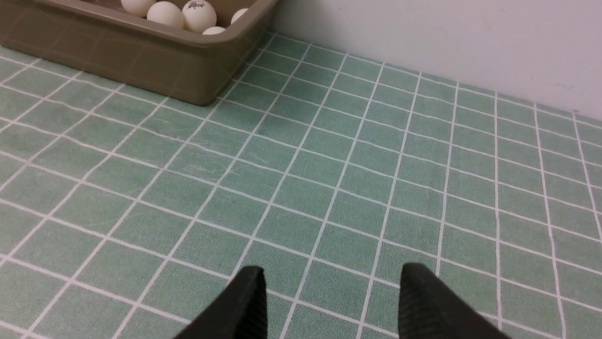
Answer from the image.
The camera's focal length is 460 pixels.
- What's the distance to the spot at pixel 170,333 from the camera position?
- Around 29.6 centimeters.
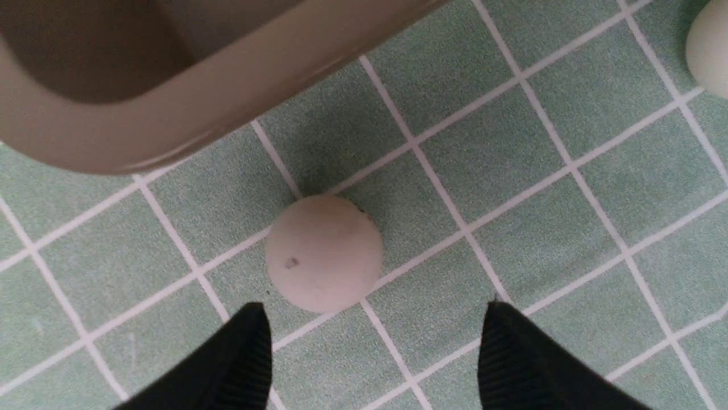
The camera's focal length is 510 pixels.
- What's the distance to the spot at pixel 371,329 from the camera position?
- Around 19.5 centimeters.
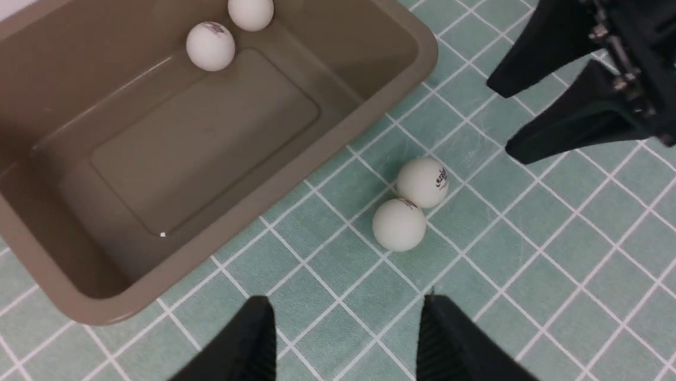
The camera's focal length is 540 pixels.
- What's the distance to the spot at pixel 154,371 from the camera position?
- Around 36.8 centimeters.
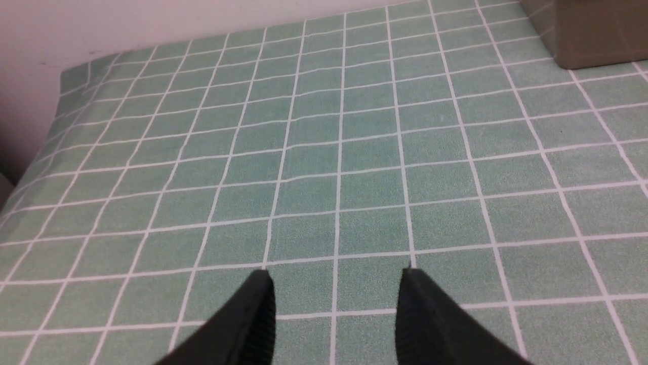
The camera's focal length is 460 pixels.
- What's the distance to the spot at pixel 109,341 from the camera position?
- Around 27.6 centimeters.
